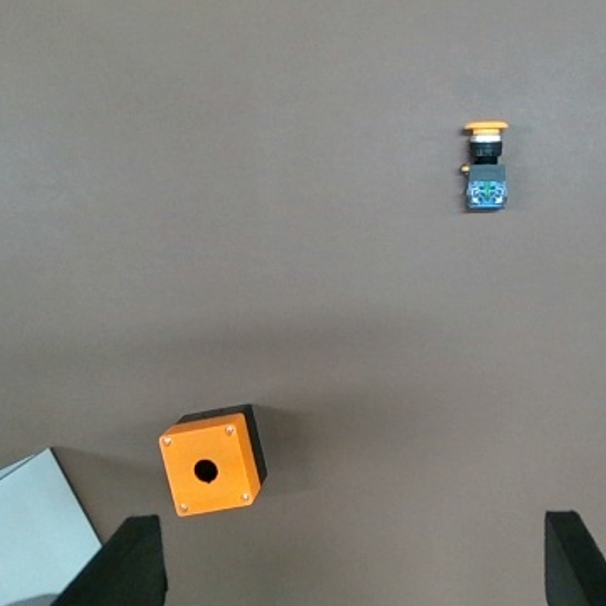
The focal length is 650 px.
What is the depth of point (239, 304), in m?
0.62
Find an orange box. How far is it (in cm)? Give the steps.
Pixel: (212, 452)
Opposite edges: (167, 469), (260, 452)
Span in the image = √((260 − 167)² + (469 − 452)²) = 95 px
Real span ≈ 8.3 cm
Distance = focal length × real span ÷ span in the image = 650 × 8.3 ÷ 95 = 56.8 cm
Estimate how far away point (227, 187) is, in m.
0.61
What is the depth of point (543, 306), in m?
0.61
